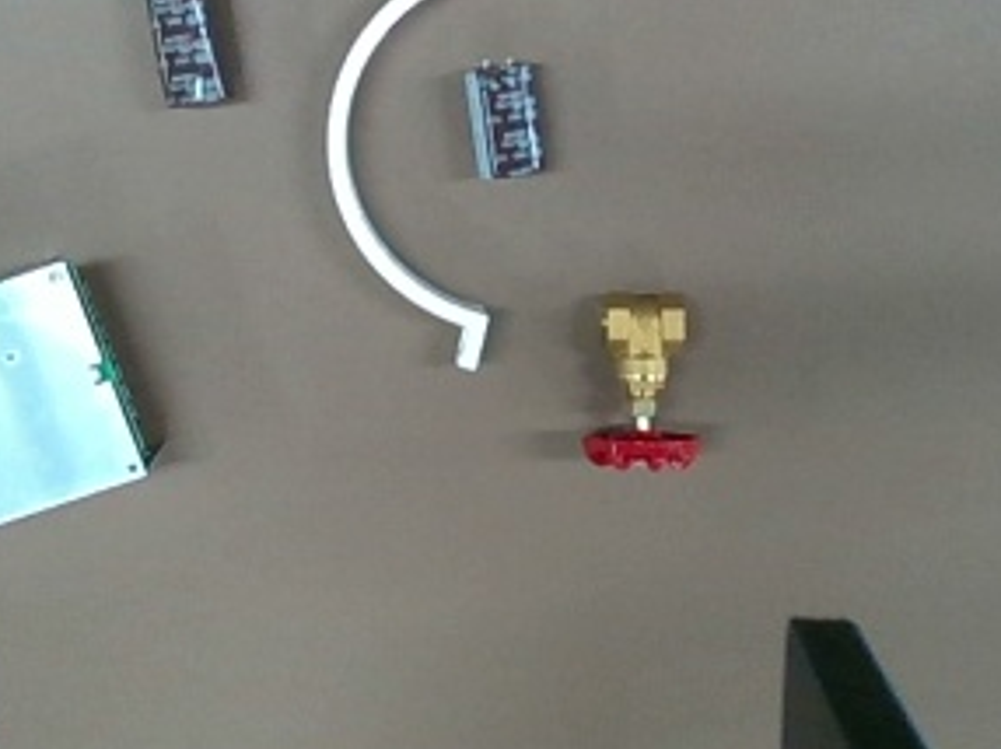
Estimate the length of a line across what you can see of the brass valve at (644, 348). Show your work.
Actual size ≈ 5.7 cm
Edge pixels: (644, 295), (644, 428)
Size in the image = 428 − 295 = 133 px
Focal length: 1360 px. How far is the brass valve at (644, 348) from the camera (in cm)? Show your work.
Depth = focal length × actual size / size in the image = 1360 × 5.7 / 133 = 58.3 cm
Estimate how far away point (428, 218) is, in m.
0.601
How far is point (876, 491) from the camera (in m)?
0.625
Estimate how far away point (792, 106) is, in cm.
59.9
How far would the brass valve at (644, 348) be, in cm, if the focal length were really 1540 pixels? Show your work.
Depth = focal length × actual size / size in the image = 1540 × 5.7 / 133 = 66.0 cm
